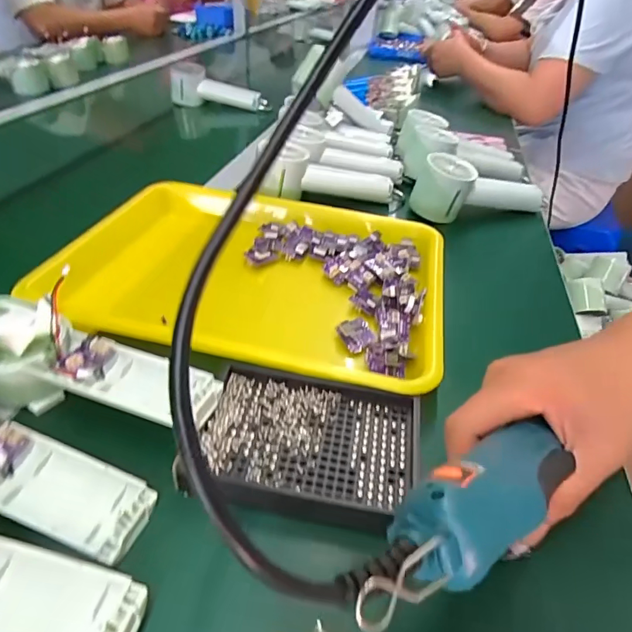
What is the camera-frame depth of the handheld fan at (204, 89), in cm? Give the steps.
Opposite edges: (170, 93), (267, 100)
True size across the view ~ 18.9 cm
Size in pixels = sqrt((267 - 170)**2 + (100 - 93)**2) = 97 px
Focal length ~ 450 px
Distance from the camera = focal length * true size / size in pixels = 450 * 18.9 / 97 = 87.7 cm
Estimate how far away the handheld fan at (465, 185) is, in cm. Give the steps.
Opposite edges: (421, 168), (539, 211)
True size across the view ~ 16.0 cm
Size in pixels = sqrt((539 - 421)**2 + (211 - 168)**2) = 126 px
Distance from the camera = focal length * true size / size in pixels = 450 * 16.0 / 126 = 57.1 cm
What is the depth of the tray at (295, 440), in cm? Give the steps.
Opposite edges: (198, 431), (415, 472)
True size across the view ~ 13.8 cm
Size in pixels = sqrt((415 - 198)**2 + (472 - 431)**2) = 221 px
Distance from the camera = focal length * true size / size in pixels = 450 * 13.8 / 221 = 28.1 cm
